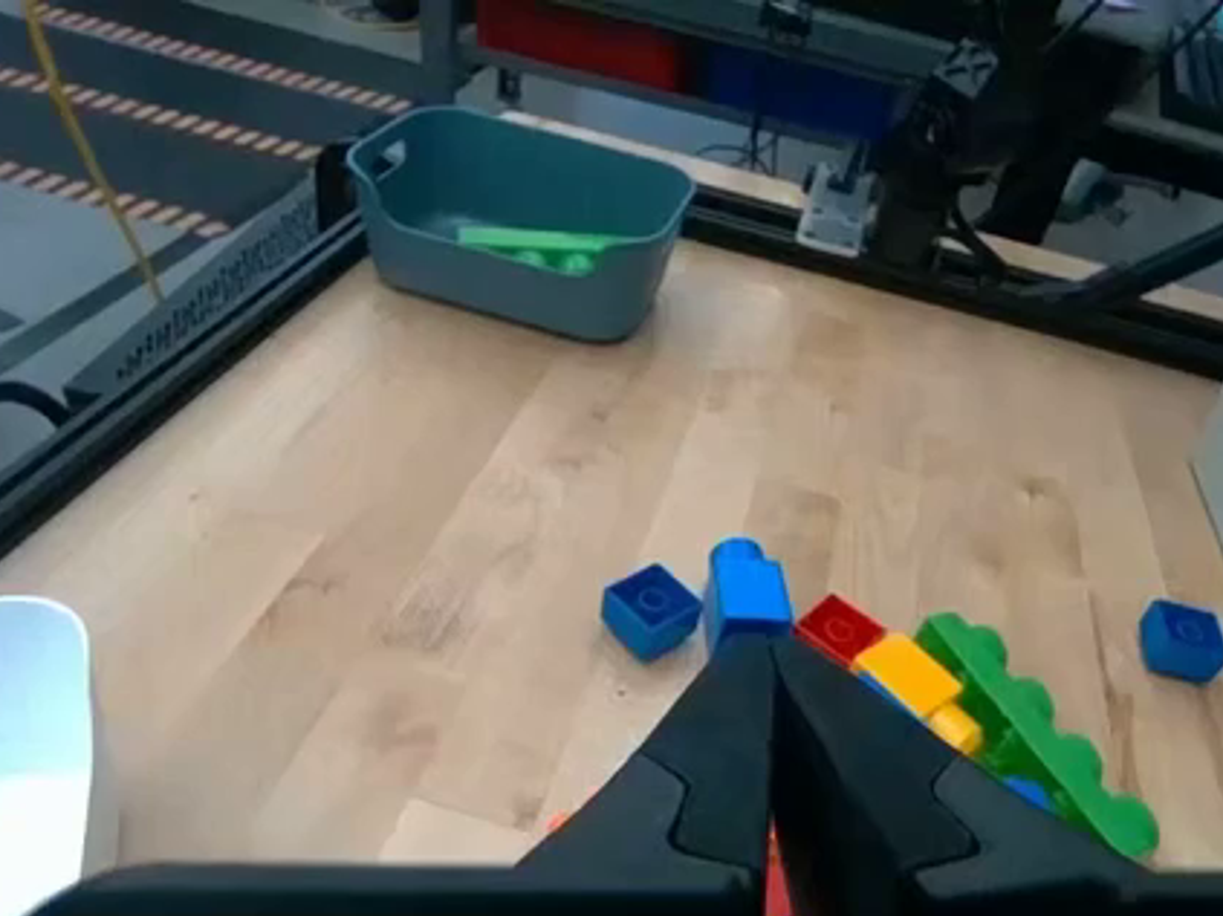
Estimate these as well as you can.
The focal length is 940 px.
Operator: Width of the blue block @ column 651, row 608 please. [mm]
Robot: 37 mm
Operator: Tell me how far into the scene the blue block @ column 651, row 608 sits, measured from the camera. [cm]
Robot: 39.8 cm
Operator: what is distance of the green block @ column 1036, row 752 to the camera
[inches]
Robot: 14.4 in
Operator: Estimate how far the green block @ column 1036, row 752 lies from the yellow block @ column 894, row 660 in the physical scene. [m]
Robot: 0.065 m
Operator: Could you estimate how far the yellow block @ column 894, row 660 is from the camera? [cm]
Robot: 39.0 cm
